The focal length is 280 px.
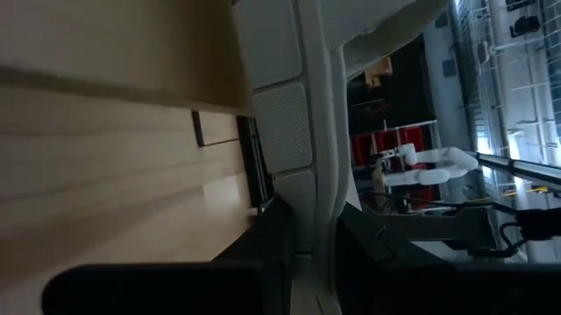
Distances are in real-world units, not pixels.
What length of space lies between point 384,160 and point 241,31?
229.8cm

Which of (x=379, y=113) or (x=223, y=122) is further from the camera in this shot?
(x=379, y=113)

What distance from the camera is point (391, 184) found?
7.042 feet

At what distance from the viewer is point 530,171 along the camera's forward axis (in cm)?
291.0

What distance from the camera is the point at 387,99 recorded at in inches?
160.66

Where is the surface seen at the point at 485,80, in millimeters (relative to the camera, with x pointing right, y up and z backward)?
(2772, 1080, -3829)

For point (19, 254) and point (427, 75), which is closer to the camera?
point (19, 254)

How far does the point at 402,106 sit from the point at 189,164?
13.890ft

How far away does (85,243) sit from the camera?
200 mm

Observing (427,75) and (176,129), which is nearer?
(176,129)

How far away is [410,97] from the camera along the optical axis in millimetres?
4063

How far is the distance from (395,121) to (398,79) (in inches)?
24.68

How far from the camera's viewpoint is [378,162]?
2225 mm

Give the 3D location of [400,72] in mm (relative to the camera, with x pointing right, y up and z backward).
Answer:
(1718, 1280, -4108)

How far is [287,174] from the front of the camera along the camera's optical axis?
84 millimetres

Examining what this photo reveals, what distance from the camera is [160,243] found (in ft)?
0.870

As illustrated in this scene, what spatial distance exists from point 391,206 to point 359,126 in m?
2.070
